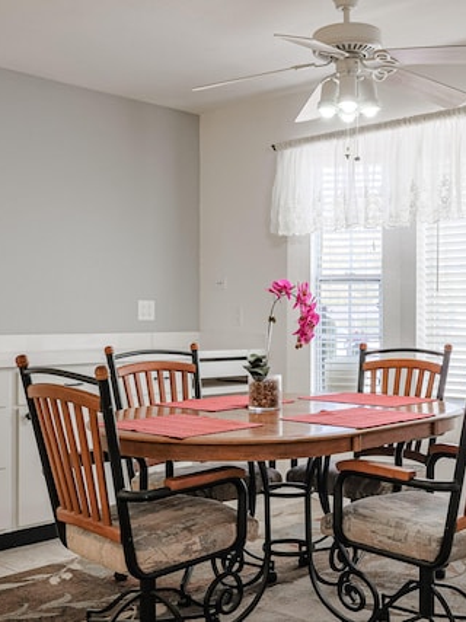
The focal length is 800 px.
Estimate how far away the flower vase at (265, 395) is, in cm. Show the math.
Edges: (268, 376), (267, 411)
Physical size: about 13.0 cm
Size in the image = sqrt((268 - 267)^2 + (411 - 376)^2) = 35 px
Depth = focal length * physical size / size in the image = 800 * 13.0 / 35 = 297.1 cm
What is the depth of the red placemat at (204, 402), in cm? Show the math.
Edges: (160, 405), (248, 398)
Physical size: about 34.8 cm
Size in the image = sqrt((248 - 160)^2 + (405 - 398)^2) = 88 px
Depth = focal length * physical size / size in the image = 800 * 34.8 / 88 = 316.4 cm
